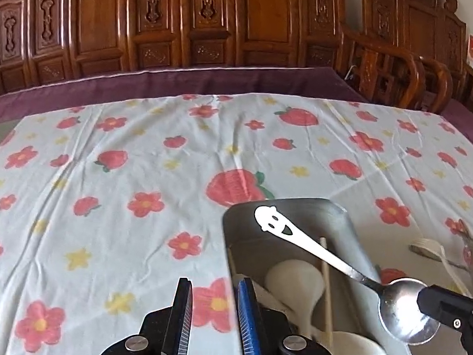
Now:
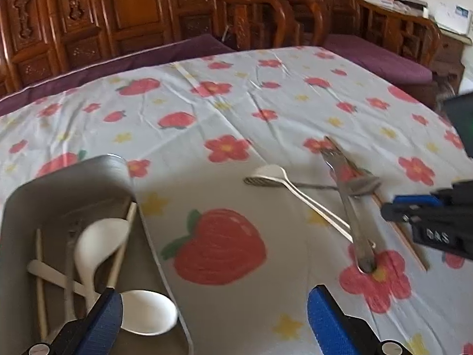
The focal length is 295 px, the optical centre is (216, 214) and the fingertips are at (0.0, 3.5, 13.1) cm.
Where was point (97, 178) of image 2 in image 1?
[307, 217]
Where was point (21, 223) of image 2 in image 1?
[227, 241]
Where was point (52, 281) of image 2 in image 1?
[272, 308]
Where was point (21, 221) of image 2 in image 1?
[227, 238]
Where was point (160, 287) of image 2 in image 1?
[367, 334]
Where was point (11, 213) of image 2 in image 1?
[226, 231]
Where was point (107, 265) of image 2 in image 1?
[320, 304]
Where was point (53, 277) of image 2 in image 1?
[272, 305]
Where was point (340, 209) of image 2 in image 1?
[469, 289]
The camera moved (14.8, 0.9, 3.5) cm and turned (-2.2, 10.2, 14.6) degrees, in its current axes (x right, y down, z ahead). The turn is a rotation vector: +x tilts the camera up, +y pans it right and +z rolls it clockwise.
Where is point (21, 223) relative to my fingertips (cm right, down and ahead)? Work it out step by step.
In image 1: (227, 241)
Lens distortion: too large to triangulate
Depth by eye ≈ 23.2 cm
Right of the camera ≈ -18.1 cm
Down from the camera ≈ 0.9 cm
Offset = (right, down, depth) - fingertips = (-18.1, 0.9, 23.2) - (0.0, 3.5, 13.1) = (-18.1, -2.6, 10.1) cm
Between the fingers? no
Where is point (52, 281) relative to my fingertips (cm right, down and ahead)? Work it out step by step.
In image 1: (272, 308)
Lens distortion: too large to triangulate
Depth by eye ≈ 21.2 cm
Right of the camera ≈ -13.5 cm
Down from the camera ≈ 5.6 cm
Offset = (right, down, depth) - fingertips = (-13.5, 5.6, 21.2) - (0.0, 3.5, 13.1) = (-13.5, 2.1, 8.1) cm
Between the fingers? no
